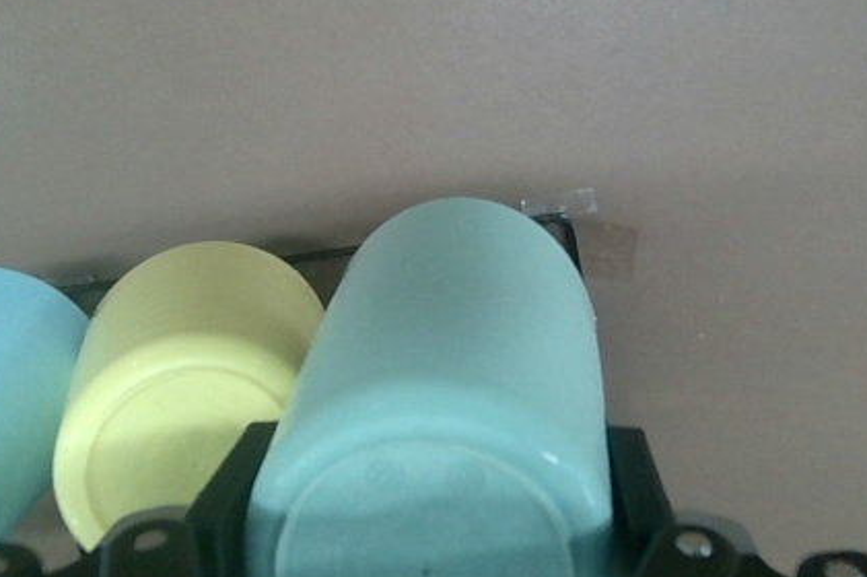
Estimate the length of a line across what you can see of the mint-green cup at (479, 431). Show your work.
Actual size: about 5.5 cm
Endpoints: (276, 431), (606, 431)
Size in the image = 606 - 276 = 330 px
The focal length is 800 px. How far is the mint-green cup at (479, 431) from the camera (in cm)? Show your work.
Depth = focal length * actual size / size in the image = 800 * 5.5 / 330 = 13.3 cm
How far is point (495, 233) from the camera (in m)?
0.19
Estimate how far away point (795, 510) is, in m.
0.34
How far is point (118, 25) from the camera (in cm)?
32.2
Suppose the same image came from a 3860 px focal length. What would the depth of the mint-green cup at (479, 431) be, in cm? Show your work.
Depth = focal length * actual size / size in the image = 3860 * 5.5 / 330 = 64.3 cm
